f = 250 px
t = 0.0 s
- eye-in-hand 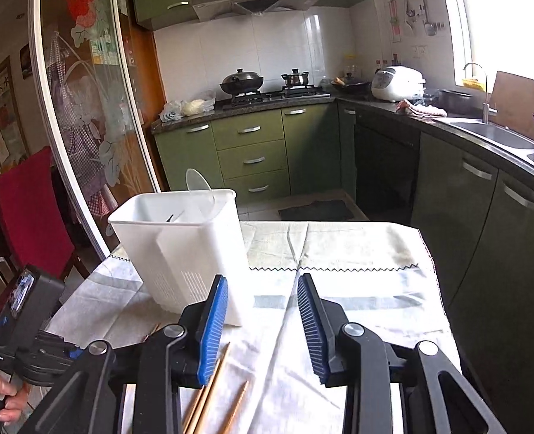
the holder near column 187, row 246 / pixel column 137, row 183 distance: 127.3 cm
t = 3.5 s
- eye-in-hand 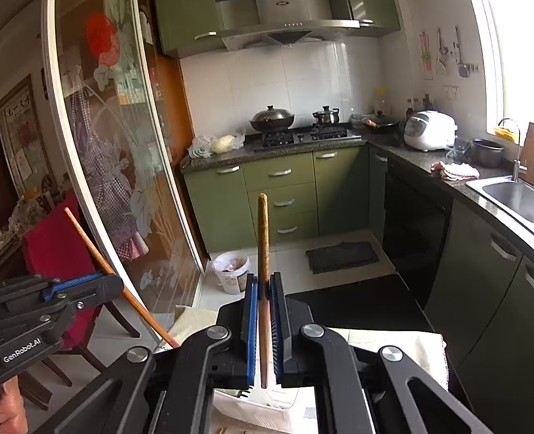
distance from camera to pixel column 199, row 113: 195.9 cm
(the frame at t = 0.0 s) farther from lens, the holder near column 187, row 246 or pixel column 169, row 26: pixel column 169, row 26
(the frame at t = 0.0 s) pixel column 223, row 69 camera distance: 184.9 cm
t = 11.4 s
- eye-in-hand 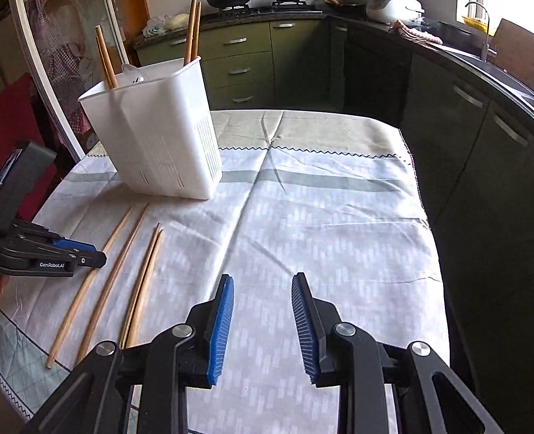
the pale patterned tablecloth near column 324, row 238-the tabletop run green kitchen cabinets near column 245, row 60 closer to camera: the pale patterned tablecloth
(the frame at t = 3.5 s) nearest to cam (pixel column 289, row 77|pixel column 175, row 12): pixel column 175, row 12
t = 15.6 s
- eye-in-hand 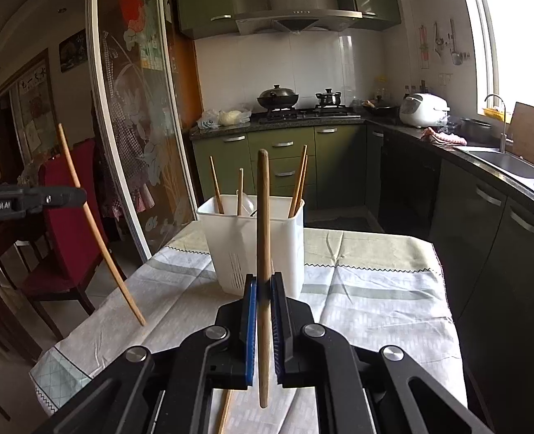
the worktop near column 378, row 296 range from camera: 36.9 cm
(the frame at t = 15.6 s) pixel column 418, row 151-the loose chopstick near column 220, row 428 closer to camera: the loose chopstick near column 220, row 428
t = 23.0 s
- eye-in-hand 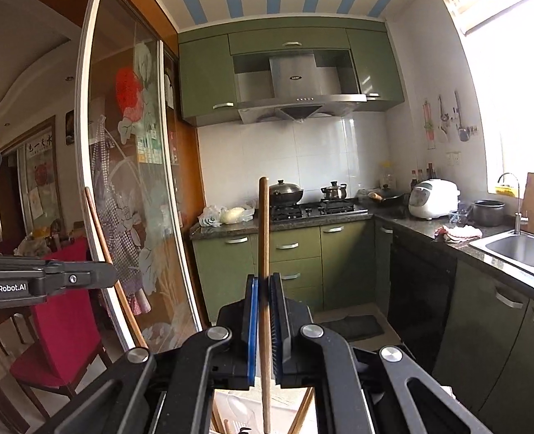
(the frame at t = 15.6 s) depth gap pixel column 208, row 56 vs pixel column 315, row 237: 134.0 cm
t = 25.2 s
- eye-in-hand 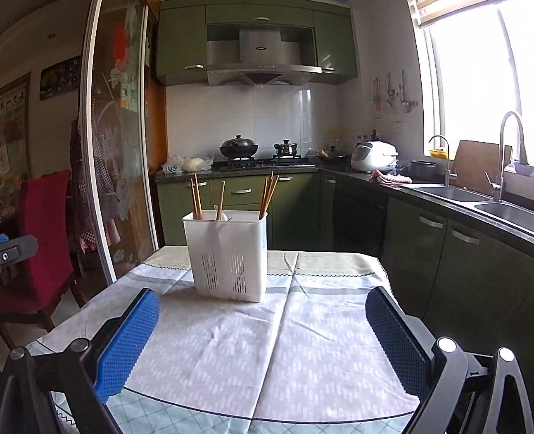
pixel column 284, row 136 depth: 239.2 cm
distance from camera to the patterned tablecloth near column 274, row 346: 33.7 cm
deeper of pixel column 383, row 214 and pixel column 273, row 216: pixel column 273, row 216
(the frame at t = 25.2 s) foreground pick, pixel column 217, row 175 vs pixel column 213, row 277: pixel column 213, row 277
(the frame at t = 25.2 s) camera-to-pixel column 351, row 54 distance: 189.3 cm
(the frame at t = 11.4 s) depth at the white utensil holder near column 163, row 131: 22.3 cm
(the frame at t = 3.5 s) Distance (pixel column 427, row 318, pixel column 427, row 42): 175.4 cm
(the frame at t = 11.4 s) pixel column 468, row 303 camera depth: 62.6 cm
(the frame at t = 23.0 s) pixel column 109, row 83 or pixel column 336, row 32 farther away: pixel column 336, row 32
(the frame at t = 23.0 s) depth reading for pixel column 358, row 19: 154.6 cm
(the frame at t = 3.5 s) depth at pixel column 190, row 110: 194.7 cm
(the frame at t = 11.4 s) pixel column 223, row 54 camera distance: 138.4 cm
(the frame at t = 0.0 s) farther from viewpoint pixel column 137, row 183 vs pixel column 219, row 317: pixel column 137, row 183
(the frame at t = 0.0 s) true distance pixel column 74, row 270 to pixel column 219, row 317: 154.3 cm
